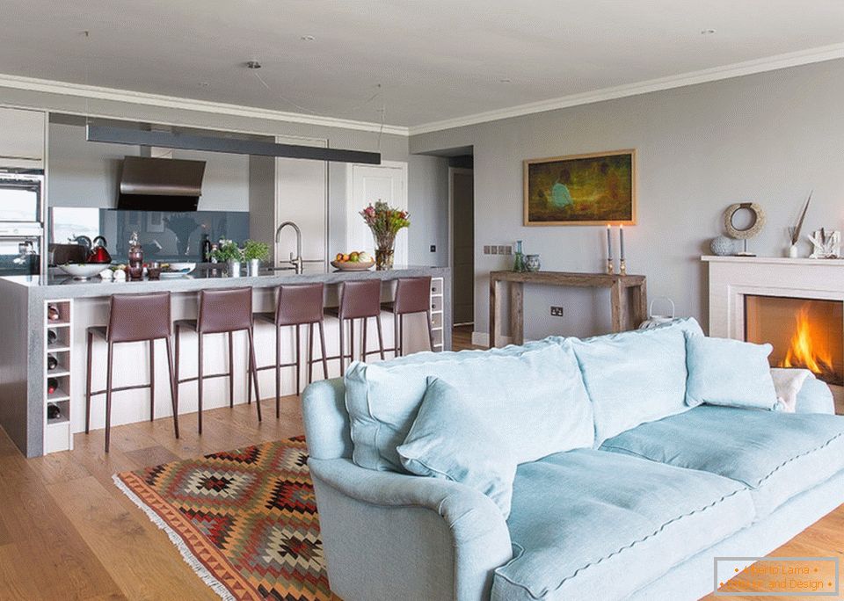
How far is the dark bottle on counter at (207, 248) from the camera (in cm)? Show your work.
Edge pixels: (206, 234), (206, 262)
Real size ≈ 31.5 cm
Size in the image = 262 − 234 = 28 px
Focal length ≈ 720 px
Distance = focal length × real size / size in the image = 720 × 31.5 / 28 = 810.0 cm
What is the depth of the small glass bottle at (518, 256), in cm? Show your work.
Edge pixels: (520, 240), (519, 271)
Real size ≈ 32.5 cm
Size in the image = √((520 − 519)² + (271 − 240)²) = 31 px
Distance = focal length × real size / size in the image = 720 × 32.5 / 31 = 754.8 cm
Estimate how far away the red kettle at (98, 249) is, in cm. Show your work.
Edge pixels: (100, 235), (100, 263)
Real size ≈ 19.5 cm
Size in the image = 263 − 235 = 28 px
Distance = focal length × real size / size in the image = 720 × 19.5 / 28 = 501.4 cm
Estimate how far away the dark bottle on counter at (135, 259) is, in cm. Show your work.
Edge pixels: (135, 232), (135, 279)
Real size ≈ 30.8 cm
Size in the image = 279 − 232 = 47 px
Distance = focal length × real size / size in the image = 720 × 30.8 / 47 = 471.8 cm
